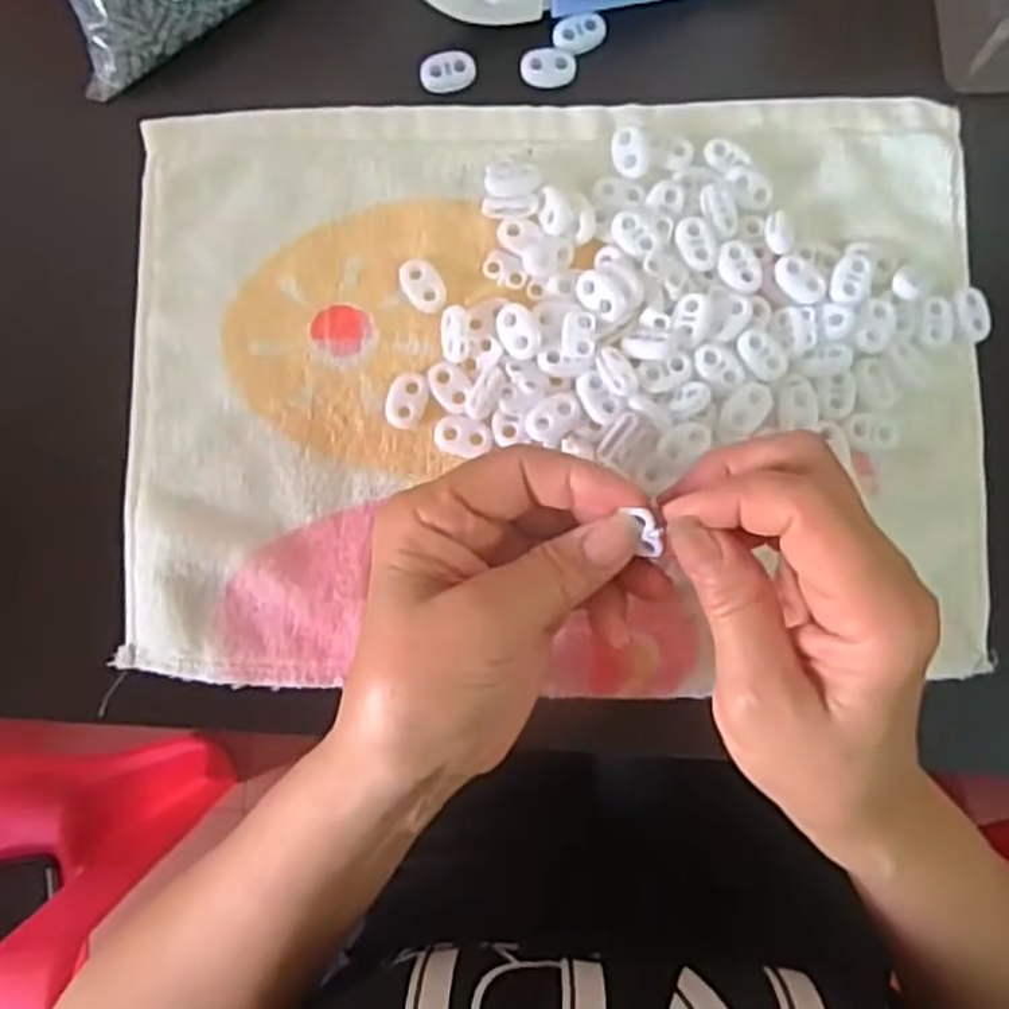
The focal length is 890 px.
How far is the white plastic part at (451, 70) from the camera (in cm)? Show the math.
Opposite edges: (419, 72), (477, 72)
Physical size: about 2.4 cm
Size in pixels = 477 - 419 = 58 px
Distance from the camera = focal length * physical size / size in pixels = 890 * 2.4 / 58 = 36.8 cm
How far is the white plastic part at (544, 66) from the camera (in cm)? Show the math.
Opposite edges: (519, 68), (577, 68)
Physical size: about 2.4 cm
Size in pixels = 577 - 519 = 58 px
Distance from the camera = focal length * physical size / size in pixels = 890 * 2.4 / 58 = 36.8 cm
